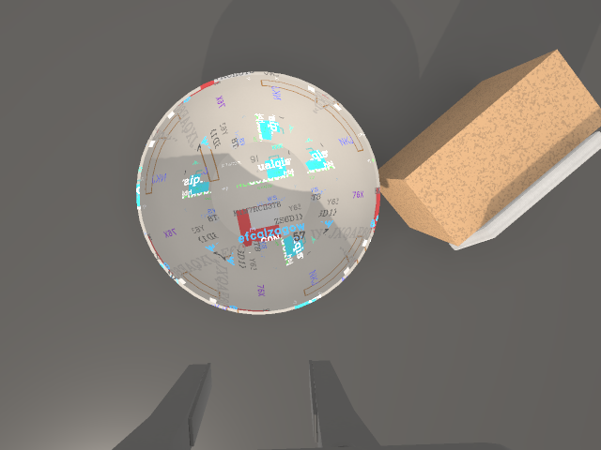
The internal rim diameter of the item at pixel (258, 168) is 0.099m.
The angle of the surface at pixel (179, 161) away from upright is 33°.
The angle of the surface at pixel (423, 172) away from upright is 90°.
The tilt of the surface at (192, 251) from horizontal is 58°.
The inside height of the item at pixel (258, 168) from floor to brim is 0.042m.
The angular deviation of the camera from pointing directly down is 7°.
